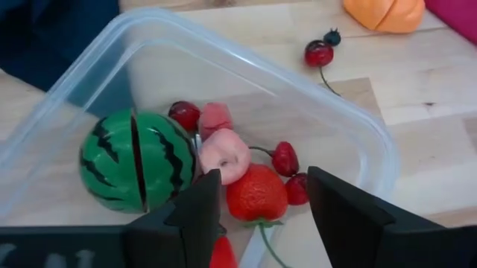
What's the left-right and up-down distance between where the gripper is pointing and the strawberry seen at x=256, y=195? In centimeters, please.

0.1 to the left; 2.6 down

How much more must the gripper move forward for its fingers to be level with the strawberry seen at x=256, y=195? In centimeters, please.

2.5

